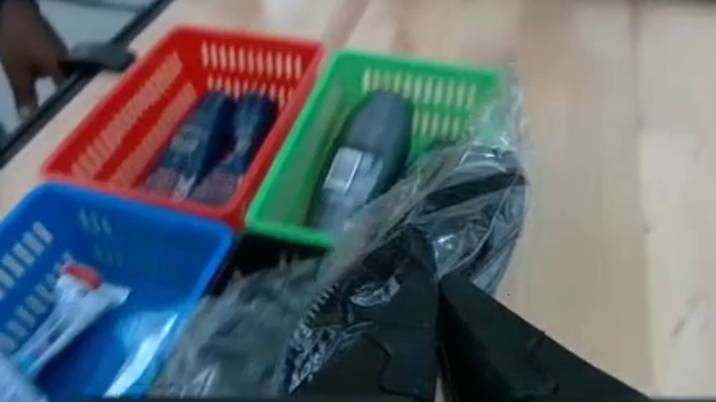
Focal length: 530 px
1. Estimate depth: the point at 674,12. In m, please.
0.462 m.
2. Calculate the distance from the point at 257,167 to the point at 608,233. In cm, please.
20.9 cm.
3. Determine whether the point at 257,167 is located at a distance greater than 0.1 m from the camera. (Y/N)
Y.
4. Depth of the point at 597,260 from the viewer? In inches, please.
11.6 in.
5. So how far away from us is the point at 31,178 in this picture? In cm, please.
35.8 cm.
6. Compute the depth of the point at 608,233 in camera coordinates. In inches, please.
12.1 in.
